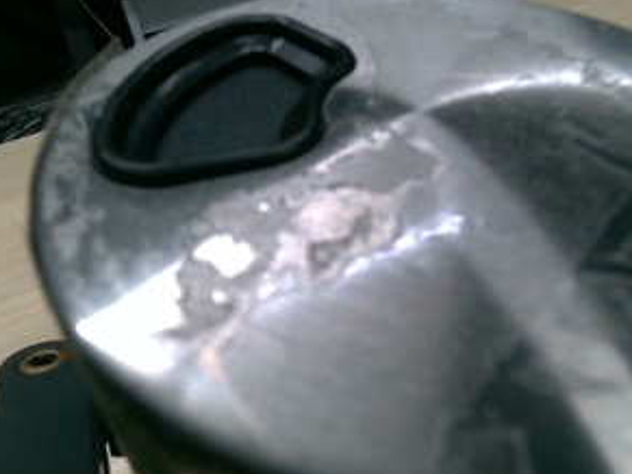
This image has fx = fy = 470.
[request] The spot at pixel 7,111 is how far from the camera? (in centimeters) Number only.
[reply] 201.5
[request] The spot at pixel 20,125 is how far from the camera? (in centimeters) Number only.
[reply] 191.5
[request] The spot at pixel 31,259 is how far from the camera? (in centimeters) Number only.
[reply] 30.4
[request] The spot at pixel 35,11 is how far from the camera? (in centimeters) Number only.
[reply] 183.7
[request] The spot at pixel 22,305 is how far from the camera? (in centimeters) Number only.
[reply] 27.2
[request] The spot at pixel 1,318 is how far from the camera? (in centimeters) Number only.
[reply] 26.7
